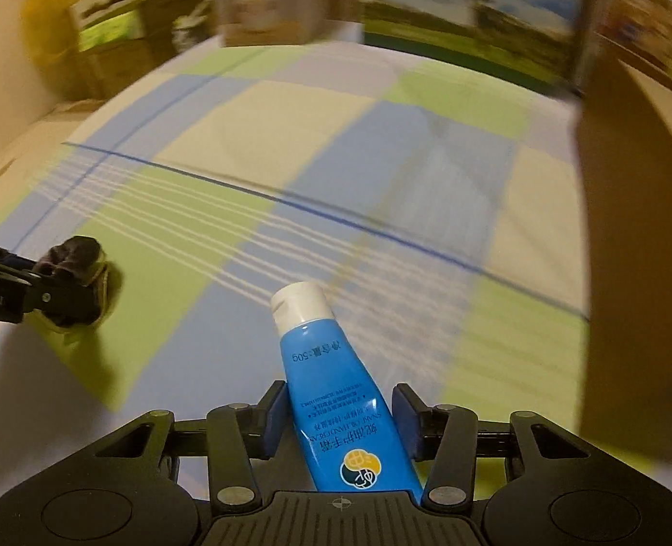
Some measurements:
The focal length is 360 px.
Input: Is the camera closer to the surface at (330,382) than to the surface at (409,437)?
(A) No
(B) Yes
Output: A
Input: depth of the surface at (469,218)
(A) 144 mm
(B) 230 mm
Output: B
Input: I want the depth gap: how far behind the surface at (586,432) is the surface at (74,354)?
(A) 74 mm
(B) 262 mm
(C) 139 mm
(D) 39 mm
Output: D
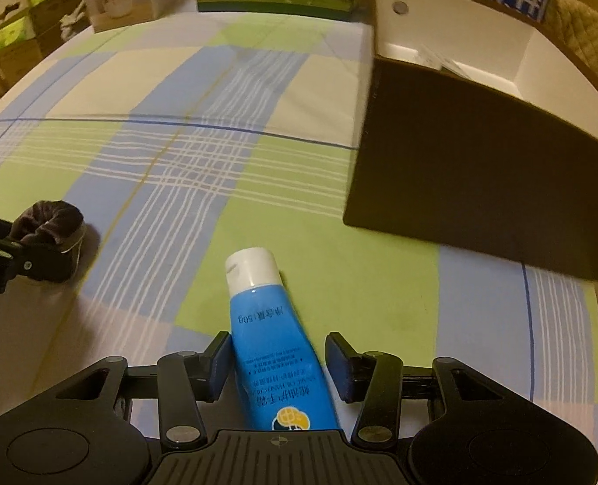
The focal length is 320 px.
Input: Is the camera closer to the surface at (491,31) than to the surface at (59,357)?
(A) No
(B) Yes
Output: A
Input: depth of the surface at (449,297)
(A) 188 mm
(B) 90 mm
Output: A
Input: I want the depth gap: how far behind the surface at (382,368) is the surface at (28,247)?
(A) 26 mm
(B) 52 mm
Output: B
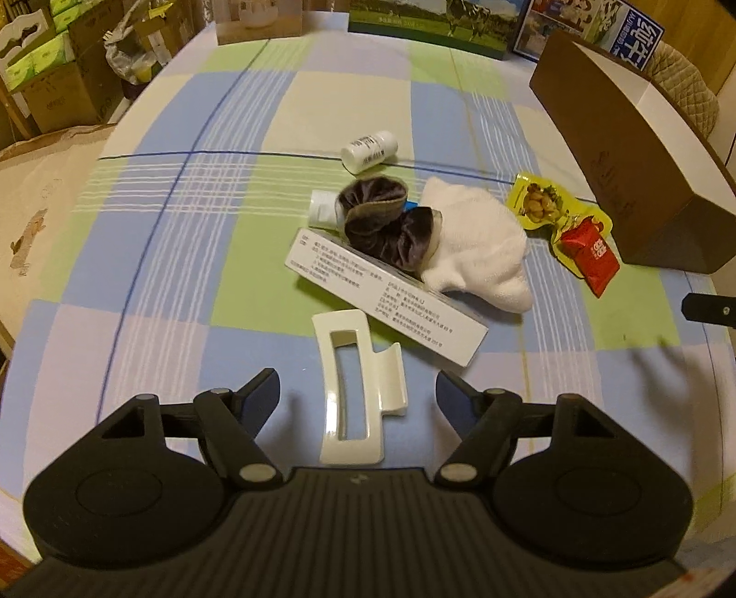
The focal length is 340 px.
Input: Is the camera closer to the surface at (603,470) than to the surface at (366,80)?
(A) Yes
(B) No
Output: A
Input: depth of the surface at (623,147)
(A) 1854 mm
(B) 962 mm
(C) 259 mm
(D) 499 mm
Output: C
